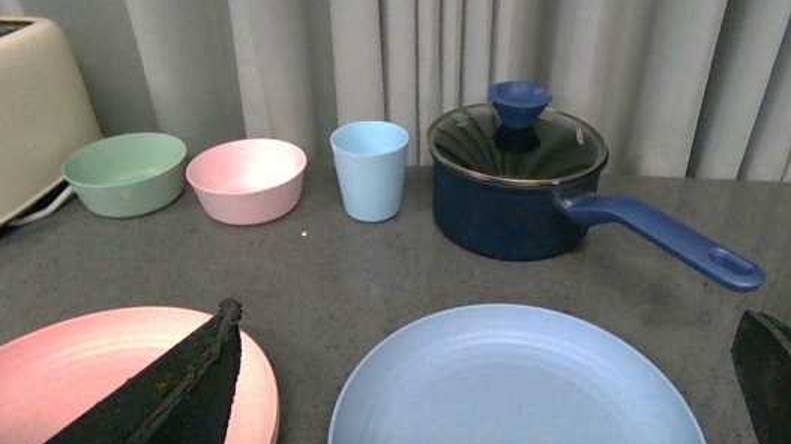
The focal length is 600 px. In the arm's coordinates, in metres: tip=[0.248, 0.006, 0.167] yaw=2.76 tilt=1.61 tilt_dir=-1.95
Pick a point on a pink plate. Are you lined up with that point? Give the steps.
Pink plate: at (23, 390)
Where the gripper would land, going straight down: below the image
Gap right in the image ≈ -0.288 m
Gap up in the image ≈ 0.210 m
Image right, in the arm's axes = (cos(yaw), sin(yaw)) = (cos(2.76), sin(2.76)) = (-0.928, 0.372)
Image up, in the arm's axes = (-sin(yaw), cos(yaw)) = (-0.372, -0.928)
Move = gap right · image right + gap up · image up = -0.288 · (-0.928, 0.372) + 0.210 · (-0.372, -0.928) = (0.189, -0.302) m
New position = tip + move = (0.248, 0.006) + (0.189, -0.302) = (0.437, -0.296) m
Length of the move = √(0.189² + (-0.302)²) = 0.356 m
Lined up (within 0.02 m)? 0.356 ≥ 0.02, so no
